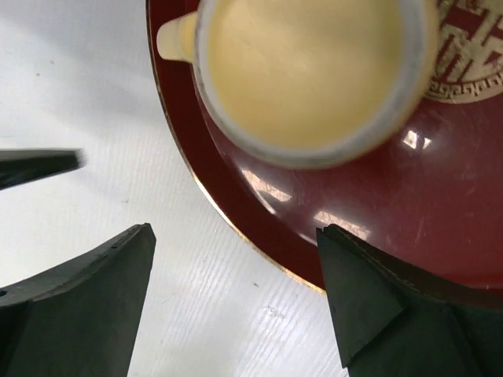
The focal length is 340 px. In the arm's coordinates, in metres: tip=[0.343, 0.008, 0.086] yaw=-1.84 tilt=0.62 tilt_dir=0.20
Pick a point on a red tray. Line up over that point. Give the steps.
Red tray: pixel (453, 199)
Where the gripper would land: (268, 186)
Gap right in the picture ≈ 0.100 m
Gap up in the picture ≈ 0.003 m
Picture right, in the arm's axes = (cos(yaw), sin(yaw)) = (cos(-1.84), sin(-1.84)) = (-0.266, -0.964)
Picture up, in the arm's axes = (-sin(yaw), cos(yaw)) = (0.964, -0.266)
Move = gap right × picture right + gap up × picture up = 0.100 × (-0.266, -0.964) + 0.003 × (0.964, -0.266) = (-0.024, -0.097) m
Goal = tip + move = (0.343, 0.008) + (-0.024, -0.097) = (0.319, -0.089) m
Distance to move = √((-0.024)² + (-0.097)²) = 0.100 m
Lined up before moving (within 0.02 m)? 0.100 ≥ 0.02, so no
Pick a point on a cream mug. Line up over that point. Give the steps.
Cream mug: pixel (313, 68)
Where the gripper would land: (268, 186)
Gap right in the picture ≈ 0.034 m
Gap up in the picture ≈ 0.068 m
Picture right, in the arm's axes = (cos(yaw), sin(yaw)) = (cos(-1.84), sin(-1.84)) = (-0.266, -0.964)
Picture up, in the arm's axes = (-sin(yaw), cos(yaw)) = (0.964, -0.266)
Move = gap right × picture right + gap up × picture up = 0.034 × (-0.266, -0.964) + 0.068 × (0.964, -0.266) = (0.057, -0.051) m
Goal = tip + move = (0.343, 0.008) + (0.057, -0.051) = (0.400, -0.043) m
Distance to move = √(0.057² + (-0.051)²) = 0.076 m
Lined up before moving (within 0.02 m)? 0.076 ≥ 0.02, so no
